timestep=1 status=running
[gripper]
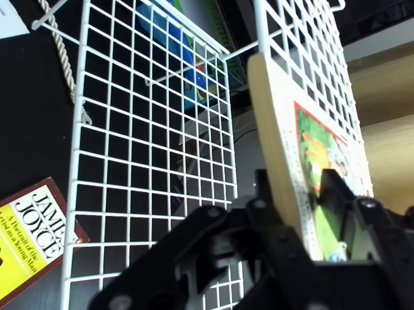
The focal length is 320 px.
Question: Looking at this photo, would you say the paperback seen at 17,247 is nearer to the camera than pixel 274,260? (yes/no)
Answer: No

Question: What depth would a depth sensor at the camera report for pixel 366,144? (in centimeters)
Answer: Roughly 48.9 centimeters

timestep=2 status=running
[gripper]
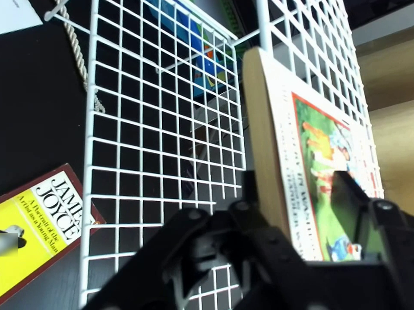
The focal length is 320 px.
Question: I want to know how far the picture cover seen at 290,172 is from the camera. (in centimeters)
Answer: Roughly 14.0 centimeters

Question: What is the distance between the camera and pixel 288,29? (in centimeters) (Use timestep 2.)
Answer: Roughly 21.9 centimeters

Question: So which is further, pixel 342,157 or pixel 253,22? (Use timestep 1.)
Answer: Pixel 253,22

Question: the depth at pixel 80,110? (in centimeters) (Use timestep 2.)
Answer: Roughly 50.8 centimeters

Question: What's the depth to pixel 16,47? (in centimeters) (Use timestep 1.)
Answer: Roughly 46.3 centimeters

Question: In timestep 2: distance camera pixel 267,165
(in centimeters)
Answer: Roughly 13.6 centimeters

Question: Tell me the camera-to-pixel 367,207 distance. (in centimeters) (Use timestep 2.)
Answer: Roughly 12.1 centimeters

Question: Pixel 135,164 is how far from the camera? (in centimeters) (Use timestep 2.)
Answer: Roughly 55.7 centimeters

